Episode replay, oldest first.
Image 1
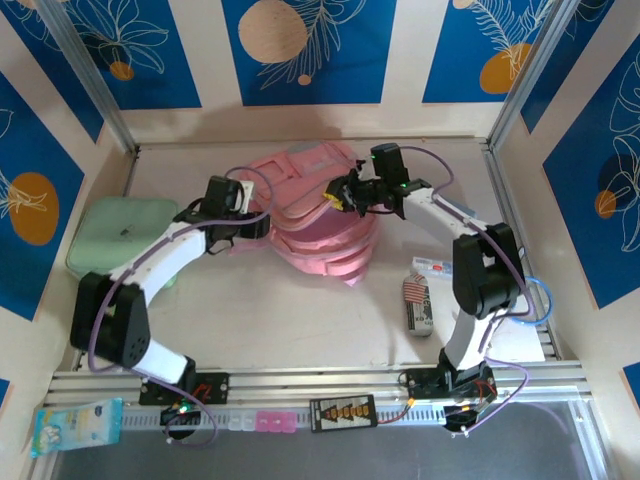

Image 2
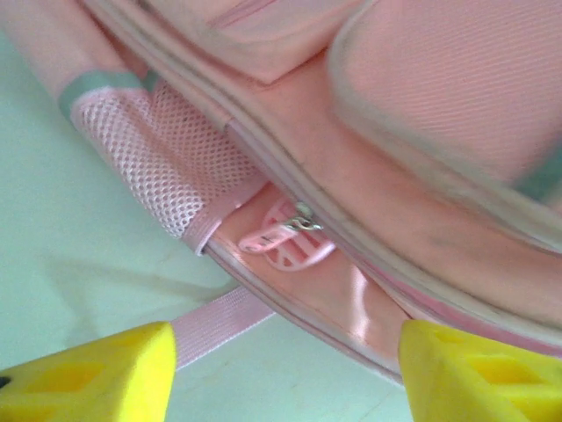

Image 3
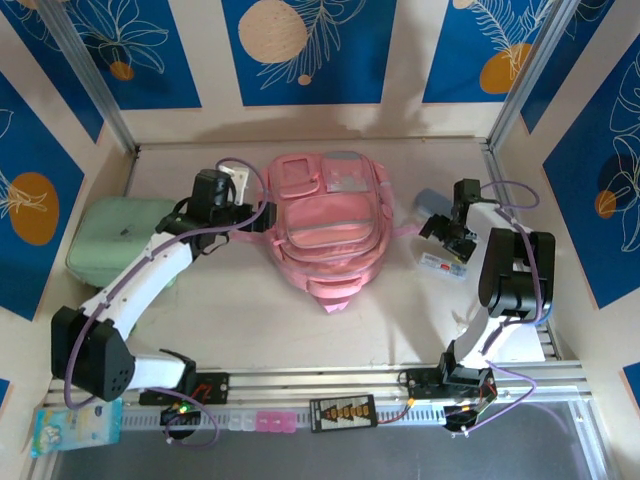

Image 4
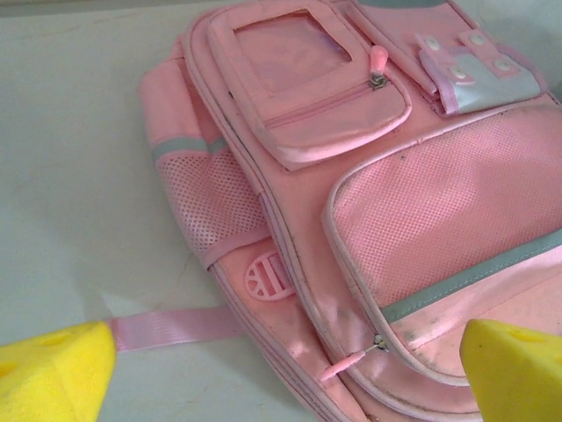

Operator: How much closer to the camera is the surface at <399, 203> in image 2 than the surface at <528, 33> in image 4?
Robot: 0.350m
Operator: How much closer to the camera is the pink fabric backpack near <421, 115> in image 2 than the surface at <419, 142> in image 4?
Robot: 0.093m
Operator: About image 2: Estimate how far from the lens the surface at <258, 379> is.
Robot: 0.202m
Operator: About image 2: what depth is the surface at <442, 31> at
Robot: 0.158m
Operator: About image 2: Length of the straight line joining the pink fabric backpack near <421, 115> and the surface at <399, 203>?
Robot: 0.039m
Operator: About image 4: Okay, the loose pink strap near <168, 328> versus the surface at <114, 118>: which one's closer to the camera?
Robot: the loose pink strap near <168, 328>
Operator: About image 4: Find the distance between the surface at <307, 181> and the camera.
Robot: 0.233m
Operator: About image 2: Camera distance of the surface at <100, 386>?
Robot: 0.061m
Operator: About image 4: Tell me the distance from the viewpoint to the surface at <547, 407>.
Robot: 0.065m
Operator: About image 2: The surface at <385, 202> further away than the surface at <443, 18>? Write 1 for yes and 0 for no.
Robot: 0
